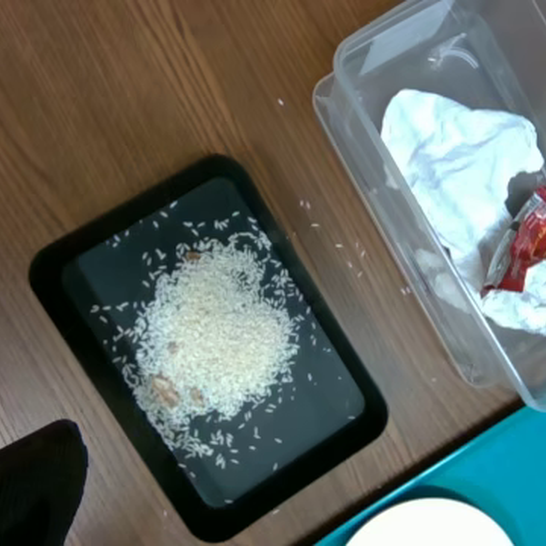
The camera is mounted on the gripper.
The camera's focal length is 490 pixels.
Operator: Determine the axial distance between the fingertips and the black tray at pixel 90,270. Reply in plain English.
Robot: The fingertips would draw even with the black tray at pixel 90,270 after a forward move of 29.8cm.
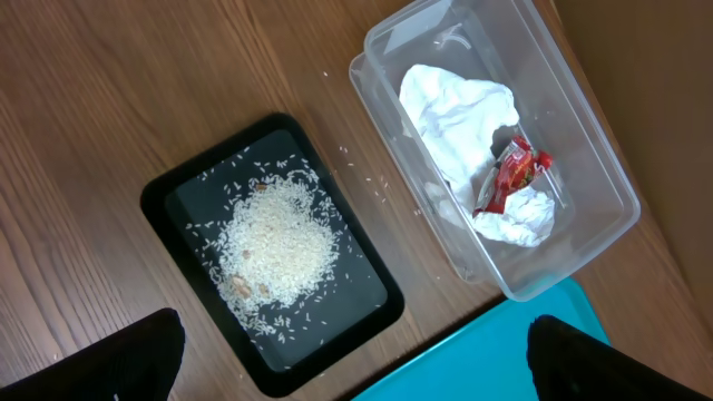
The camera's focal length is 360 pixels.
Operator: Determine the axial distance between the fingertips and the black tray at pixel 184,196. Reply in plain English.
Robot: The fingertips would draw even with the black tray at pixel 184,196 after a forward move of 29.8cm.
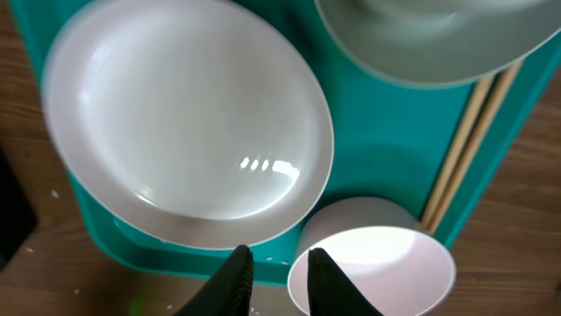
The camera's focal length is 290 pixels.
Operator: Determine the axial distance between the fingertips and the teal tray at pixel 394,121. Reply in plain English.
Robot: The fingertips would draw even with the teal tray at pixel 394,121 after a forward move of 10.8cm.
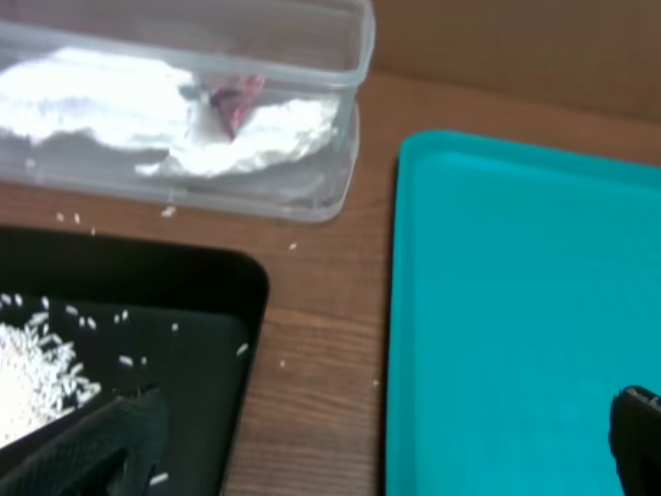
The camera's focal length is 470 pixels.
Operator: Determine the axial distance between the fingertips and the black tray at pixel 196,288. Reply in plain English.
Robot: The fingertips would draw even with the black tray at pixel 196,288 after a forward move of 13.3cm.
